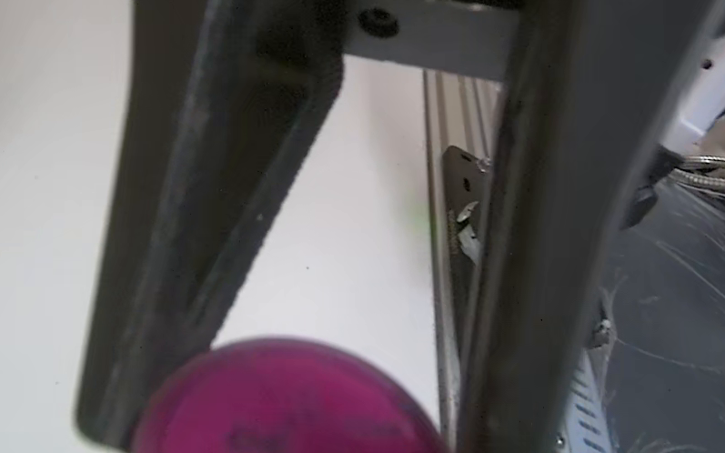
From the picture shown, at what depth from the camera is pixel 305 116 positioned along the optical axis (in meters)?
0.116

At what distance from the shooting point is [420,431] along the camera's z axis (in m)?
0.081

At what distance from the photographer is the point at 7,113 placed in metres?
0.302

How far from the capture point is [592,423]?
1.417 ft

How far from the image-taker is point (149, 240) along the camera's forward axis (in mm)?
74

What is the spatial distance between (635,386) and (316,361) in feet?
1.492

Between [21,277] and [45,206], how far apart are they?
0.040 metres

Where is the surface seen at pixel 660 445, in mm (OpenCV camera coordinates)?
(196, 135, 460)

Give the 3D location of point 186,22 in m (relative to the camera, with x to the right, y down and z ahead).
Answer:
(-0.021, -0.022, 0.067)

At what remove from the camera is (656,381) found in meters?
0.503

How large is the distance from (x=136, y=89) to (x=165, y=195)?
0.041ft

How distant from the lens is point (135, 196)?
7.3 centimetres

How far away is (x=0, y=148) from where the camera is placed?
28.8 cm

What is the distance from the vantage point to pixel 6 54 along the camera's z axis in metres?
0.323

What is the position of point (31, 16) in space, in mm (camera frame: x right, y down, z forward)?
(-209, -123, 348)
